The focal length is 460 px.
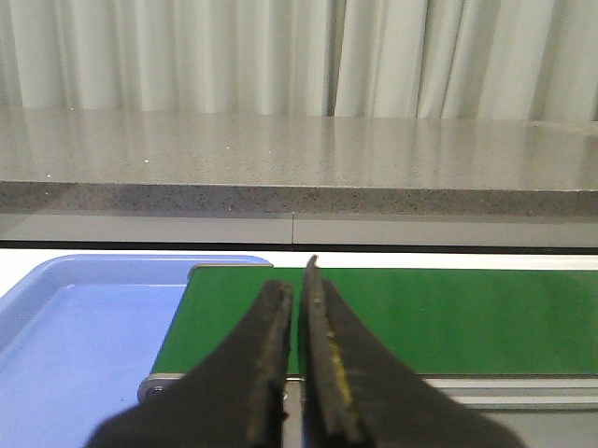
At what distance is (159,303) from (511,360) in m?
0.343

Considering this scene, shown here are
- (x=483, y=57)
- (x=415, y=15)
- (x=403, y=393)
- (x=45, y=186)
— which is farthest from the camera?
(x=483, y=57)

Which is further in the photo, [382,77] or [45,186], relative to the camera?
[382,77]

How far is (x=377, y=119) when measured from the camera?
3.733 feet

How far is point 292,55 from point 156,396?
1116 millimetres

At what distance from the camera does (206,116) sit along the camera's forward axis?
1118 millimetres

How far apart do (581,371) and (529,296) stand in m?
0.094

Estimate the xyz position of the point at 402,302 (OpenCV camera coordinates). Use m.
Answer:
(0.086, 0.083, 0.384)

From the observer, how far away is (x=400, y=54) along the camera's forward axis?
1109 mm

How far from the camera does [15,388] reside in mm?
372

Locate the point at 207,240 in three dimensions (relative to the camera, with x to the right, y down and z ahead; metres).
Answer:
(-0.126, 0.051, 0.626)

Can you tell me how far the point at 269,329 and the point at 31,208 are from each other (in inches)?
24.29

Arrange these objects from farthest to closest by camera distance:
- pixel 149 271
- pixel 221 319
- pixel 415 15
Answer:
pixel 415 15, pixel 149 271, pixel 221 319

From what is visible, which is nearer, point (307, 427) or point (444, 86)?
point (307, 427)

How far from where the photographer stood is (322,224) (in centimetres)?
62.0

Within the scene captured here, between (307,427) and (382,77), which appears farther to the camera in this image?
(382,77)

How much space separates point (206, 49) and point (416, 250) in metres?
0.738

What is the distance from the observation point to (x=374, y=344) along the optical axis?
81mm

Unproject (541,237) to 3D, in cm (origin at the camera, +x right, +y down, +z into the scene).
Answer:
(33.3, 4.7, 63.6)

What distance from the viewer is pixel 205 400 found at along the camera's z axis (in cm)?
6.3

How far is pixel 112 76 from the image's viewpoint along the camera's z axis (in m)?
1.108

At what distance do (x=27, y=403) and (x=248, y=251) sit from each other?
0.321m

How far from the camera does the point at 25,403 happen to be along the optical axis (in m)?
0.358
